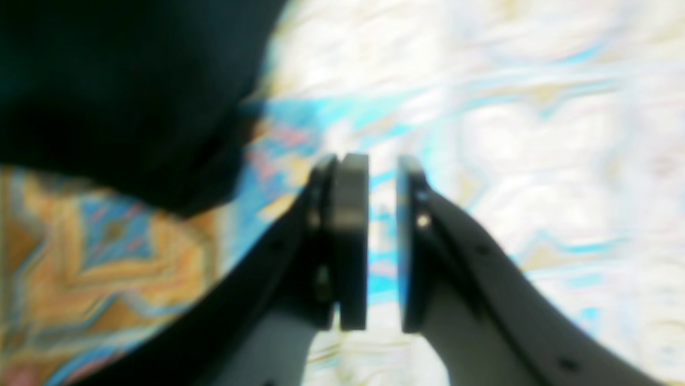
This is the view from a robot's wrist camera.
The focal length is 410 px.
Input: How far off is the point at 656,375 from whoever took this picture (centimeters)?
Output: 17.7 centimeters
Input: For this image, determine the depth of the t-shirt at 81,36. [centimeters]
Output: 17.4 centimeters
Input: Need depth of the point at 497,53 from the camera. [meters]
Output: 0.178 meters
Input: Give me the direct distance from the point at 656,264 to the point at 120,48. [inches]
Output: 9.9 inches
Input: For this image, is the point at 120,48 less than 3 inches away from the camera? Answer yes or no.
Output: no
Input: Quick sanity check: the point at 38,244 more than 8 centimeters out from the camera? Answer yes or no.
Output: yes
